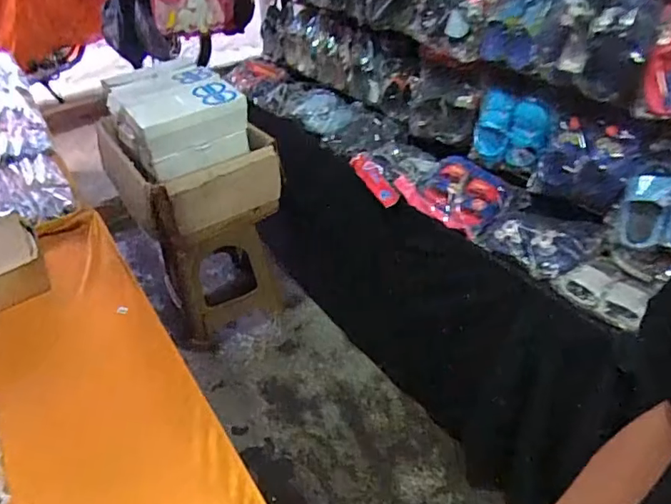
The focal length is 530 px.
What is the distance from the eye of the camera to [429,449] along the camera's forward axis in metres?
1.523

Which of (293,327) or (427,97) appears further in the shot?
(293,327)

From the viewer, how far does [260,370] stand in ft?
5.690

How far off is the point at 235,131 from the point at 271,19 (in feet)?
2.195

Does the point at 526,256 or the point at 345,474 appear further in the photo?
the point at 345,474

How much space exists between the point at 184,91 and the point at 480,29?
2.620 feet

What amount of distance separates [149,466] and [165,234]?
77.5cm

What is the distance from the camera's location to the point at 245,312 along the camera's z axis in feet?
6.113

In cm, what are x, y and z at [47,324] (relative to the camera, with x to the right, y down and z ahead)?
(-58.1, 14.6, 105.1)

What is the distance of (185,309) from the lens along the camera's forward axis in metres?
1.784

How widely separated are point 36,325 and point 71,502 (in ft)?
1.308

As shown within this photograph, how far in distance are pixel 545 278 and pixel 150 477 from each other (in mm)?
787

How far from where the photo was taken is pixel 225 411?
1.605m

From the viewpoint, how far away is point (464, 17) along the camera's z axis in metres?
1.066

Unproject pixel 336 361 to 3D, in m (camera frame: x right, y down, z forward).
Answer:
(0.001, 0.356, 1.755)

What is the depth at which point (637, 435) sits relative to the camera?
454 millimetres

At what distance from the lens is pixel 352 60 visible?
5.086ft

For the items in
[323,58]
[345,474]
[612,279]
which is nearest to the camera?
[612,279]

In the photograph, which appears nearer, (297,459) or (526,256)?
(526,256)

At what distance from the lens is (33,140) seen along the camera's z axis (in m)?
1.558

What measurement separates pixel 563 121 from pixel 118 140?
3.981 ft

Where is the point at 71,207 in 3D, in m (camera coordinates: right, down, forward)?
(-0.659, -0.110, 1.285)

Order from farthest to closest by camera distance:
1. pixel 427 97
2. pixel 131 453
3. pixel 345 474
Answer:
1. pixel 345 474
2. pixel 427 97
3. pixel 131 453
